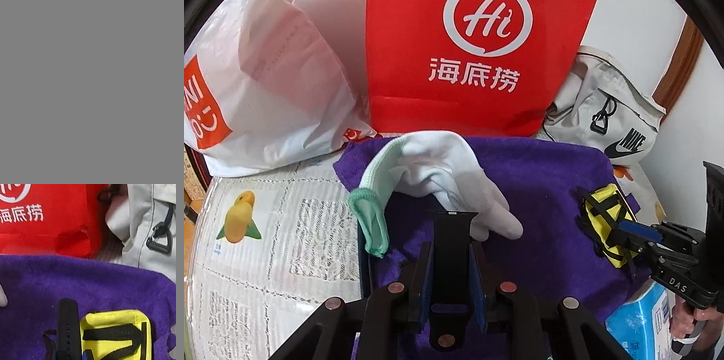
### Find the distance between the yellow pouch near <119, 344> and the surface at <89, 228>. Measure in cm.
16.4 centimeters or so.

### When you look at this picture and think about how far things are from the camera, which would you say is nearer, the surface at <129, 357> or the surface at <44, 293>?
Going with the surface at <129, 357>.

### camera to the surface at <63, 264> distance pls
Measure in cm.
Close to 22.5 centimeters.

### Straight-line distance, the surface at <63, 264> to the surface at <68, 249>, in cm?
I'd say 4.1 centimeters.

